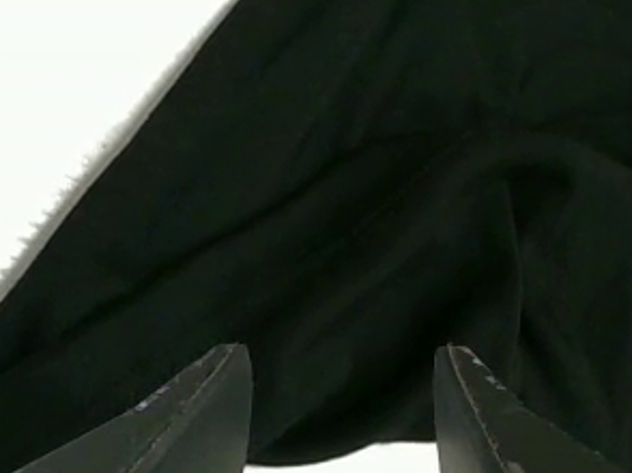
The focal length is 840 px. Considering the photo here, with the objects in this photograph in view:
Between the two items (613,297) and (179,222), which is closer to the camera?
(179,222)

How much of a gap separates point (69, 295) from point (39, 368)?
0.019m

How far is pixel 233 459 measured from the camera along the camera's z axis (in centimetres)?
14.2

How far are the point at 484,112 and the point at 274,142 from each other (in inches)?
3.76

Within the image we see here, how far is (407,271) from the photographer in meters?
0.254

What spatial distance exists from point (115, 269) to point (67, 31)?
0.057m

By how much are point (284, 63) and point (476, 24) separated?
0.297 ft

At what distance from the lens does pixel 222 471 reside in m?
0.131

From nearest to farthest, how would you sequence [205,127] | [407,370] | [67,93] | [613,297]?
[67,93]
[205,127]
[407,370]
[613,297]

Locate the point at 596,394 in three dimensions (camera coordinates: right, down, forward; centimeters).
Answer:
(10.9, 6.1, 31.8)

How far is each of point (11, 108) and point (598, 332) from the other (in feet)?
0.788

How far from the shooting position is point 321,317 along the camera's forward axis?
0.759 ft

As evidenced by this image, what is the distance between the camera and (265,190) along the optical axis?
232 mm

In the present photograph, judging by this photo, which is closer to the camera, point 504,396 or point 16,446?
point 504,396

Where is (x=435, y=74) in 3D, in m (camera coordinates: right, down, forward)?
(0.040, -0.054, 0.280)

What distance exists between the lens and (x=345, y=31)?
25.6cm

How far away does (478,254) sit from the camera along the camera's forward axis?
270mm

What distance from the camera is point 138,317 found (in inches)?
7.92

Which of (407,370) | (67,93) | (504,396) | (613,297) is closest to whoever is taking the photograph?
(504,396)

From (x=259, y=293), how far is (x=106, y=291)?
4.4cm

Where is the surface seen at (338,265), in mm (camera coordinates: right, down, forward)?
(7, 8, 239)

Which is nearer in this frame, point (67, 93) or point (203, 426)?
point (203, 426)

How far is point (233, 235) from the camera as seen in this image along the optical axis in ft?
0.733
